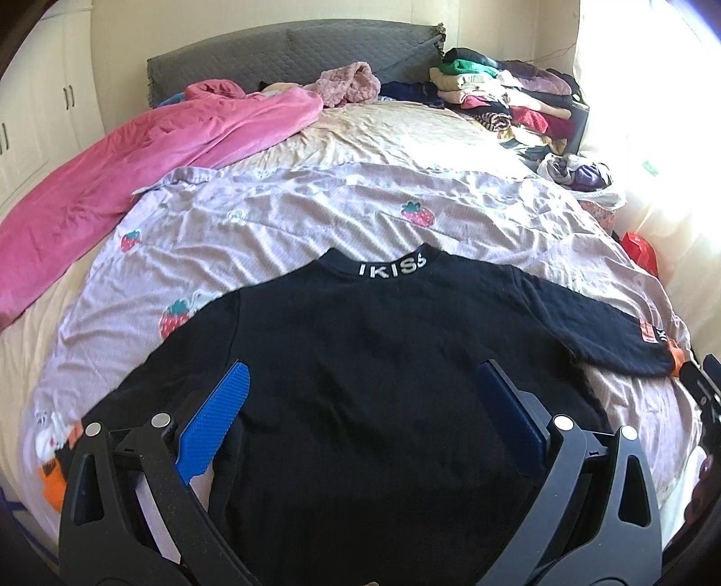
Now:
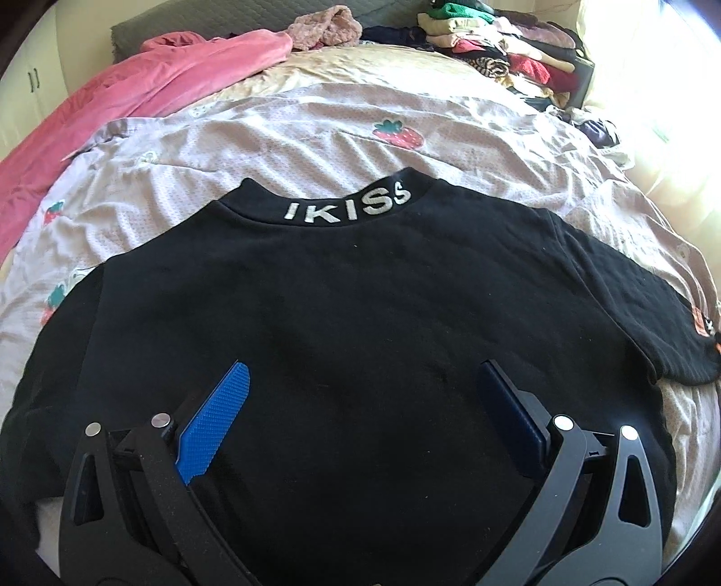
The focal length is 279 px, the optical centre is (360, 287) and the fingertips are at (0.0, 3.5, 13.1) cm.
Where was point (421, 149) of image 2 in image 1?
[433, 227]
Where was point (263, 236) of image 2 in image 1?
[349, 283]
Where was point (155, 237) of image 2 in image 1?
[274, 277]
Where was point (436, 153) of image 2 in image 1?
[442, 230]
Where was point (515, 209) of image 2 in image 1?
[488, 267]
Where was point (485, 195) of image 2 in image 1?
[470, 259]
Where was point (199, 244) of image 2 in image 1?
[310, 285]
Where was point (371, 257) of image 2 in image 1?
[406, 295]
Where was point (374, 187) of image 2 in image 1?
[406, 257]
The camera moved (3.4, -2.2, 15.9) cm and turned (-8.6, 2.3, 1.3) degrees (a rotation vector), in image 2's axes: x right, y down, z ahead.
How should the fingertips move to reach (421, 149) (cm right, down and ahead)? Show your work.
In image 1: (433, 227)
Lens distortion: too large to triangulate
Depth ≈ 25.7 cm
Right of the camera ≈ 6.3 cm
Down from the camera ≈ -14.2 cm
From the fingertips = (right, down, depth) - fingertips = (6.3, -14.2, 25.7) - (0.0, 3.5, 13.1) = (6.3, -17.7, 12.6) cm
Between the fingers? no
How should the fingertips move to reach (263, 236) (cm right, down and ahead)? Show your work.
In image 1: (349, 283)
Lens distortion: small
Without the rotation = (349, 283) rotated by (8.6, -2.3, -1.3) degrees = (337, 241)
Shift in x = 337 - 263 = 74 px
Pixels from centre = 337 - 360 = -23 px
Depth = (focal length × move right - pixels from centre × move ahead) / shift = (279 × 3.4 - (-23) × 15.9) / 74 = (948.6 - (-365.7)) / 74 = 1314.3 / 74 = 17.8 cm
Right of the camera ≈ -6.5 cm
Down from the camera ≈ -3.4 cm
From the fingertips = (right, down, depth) - fingertips = (-6.5, -3.4, 17.8) - (0.0, 3.5, 13.1) = (-6.5, -6.9, 4.7) cm
Between the fingers? no
